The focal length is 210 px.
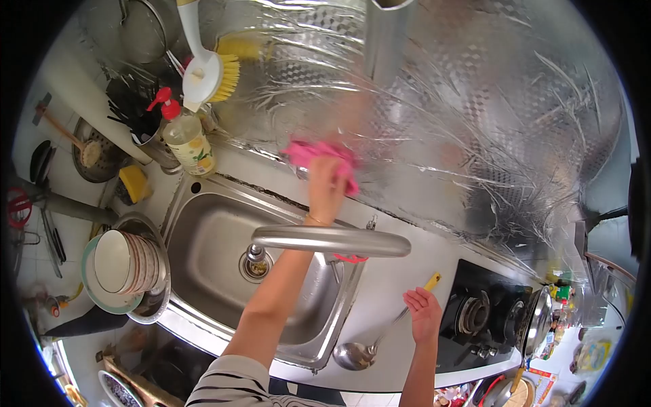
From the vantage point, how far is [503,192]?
257 millimetres

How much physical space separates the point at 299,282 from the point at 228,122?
38.2 centimetres

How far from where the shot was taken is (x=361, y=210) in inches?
21.17

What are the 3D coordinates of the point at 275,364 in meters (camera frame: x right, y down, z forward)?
(-0.126, 0.388, 0.410)

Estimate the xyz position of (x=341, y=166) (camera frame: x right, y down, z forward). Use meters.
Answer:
(0.027, -0.079, 0.366)

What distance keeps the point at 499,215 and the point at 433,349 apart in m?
0.327

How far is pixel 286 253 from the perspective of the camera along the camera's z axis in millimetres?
376

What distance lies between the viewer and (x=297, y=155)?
0.389 meters

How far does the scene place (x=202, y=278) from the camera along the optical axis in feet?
1.777

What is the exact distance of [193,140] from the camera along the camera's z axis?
1.105ft

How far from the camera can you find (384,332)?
484mm

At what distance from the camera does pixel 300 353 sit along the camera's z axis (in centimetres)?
44.2

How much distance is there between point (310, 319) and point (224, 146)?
0.530 meters

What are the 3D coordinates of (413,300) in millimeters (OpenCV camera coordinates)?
(212, 218, 443)

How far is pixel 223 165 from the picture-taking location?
0.494 m

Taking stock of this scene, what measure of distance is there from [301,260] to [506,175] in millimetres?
379
